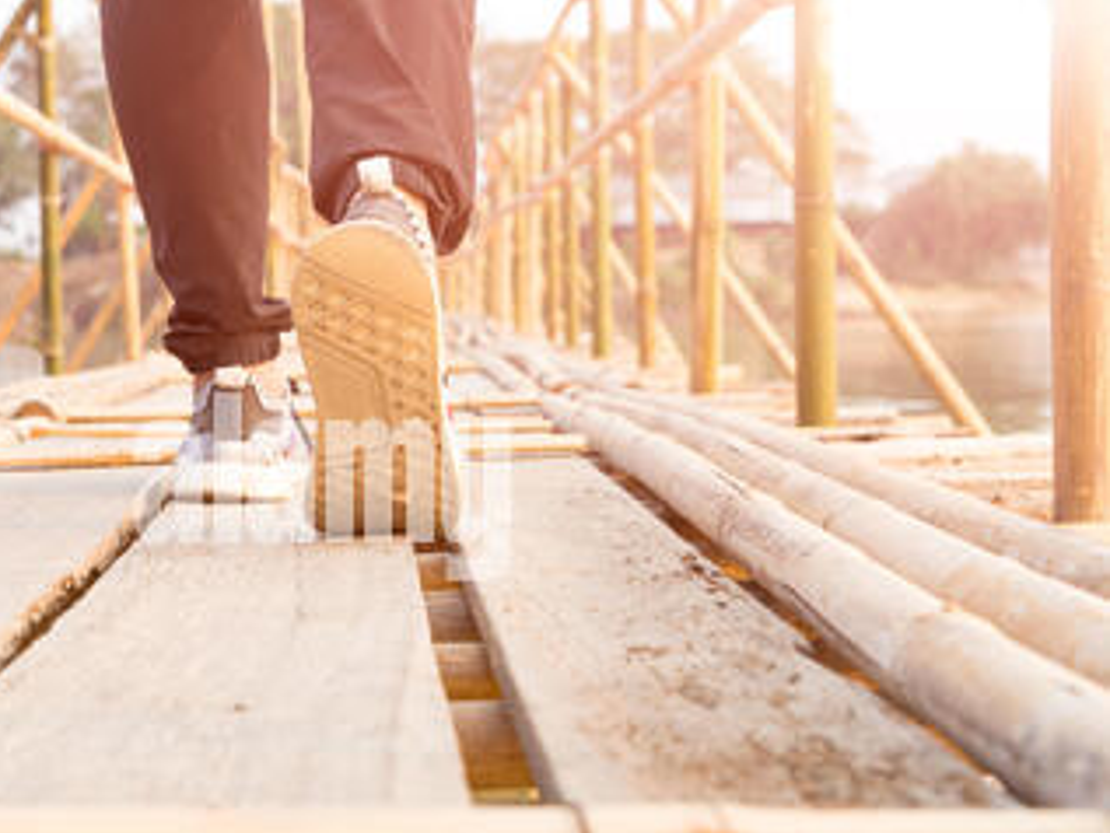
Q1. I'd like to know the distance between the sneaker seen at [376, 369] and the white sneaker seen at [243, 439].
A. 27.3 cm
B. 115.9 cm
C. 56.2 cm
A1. A.

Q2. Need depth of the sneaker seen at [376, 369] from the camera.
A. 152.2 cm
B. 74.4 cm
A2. A.

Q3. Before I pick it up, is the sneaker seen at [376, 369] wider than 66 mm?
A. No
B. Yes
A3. B.

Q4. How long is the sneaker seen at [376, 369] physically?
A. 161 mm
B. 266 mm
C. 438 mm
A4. B.

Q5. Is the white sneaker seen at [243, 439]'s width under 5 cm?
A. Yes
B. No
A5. B.

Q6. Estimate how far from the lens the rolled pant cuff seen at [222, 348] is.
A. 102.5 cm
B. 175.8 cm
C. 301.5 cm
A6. B.

